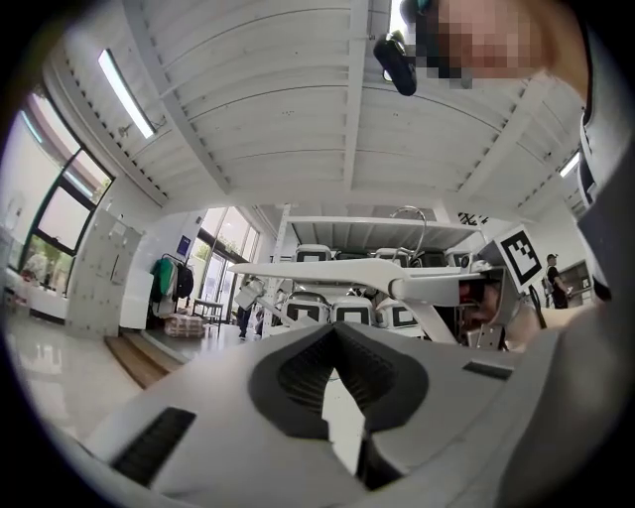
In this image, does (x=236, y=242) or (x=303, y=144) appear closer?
(x=303, y=144)

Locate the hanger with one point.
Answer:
(327, 273)

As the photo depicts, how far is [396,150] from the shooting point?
4.791ft

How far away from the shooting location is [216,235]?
3.587 m

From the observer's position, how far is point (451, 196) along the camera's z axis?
1892 millimetres

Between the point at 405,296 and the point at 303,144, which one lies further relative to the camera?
the point at 303,144

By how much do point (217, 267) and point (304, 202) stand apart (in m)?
3.365

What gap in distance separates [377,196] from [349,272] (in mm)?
2017

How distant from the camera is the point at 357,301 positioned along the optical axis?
0.998 meters

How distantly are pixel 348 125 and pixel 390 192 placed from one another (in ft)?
3.635

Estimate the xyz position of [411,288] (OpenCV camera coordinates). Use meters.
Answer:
(0.089, 0.037, 0.141)

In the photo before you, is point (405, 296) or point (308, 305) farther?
point (308, 305)

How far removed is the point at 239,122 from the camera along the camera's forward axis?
114.6 centimetres

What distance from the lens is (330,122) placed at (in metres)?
1.218

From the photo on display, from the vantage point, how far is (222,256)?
3.859m

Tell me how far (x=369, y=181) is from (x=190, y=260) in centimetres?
399.6

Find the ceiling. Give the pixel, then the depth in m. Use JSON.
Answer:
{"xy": [298, 119], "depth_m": 1.185}

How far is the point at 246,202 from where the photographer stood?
1982 millimetres

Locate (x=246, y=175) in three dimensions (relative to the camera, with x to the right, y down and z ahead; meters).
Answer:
(-1.108, -1.085, 1.826)
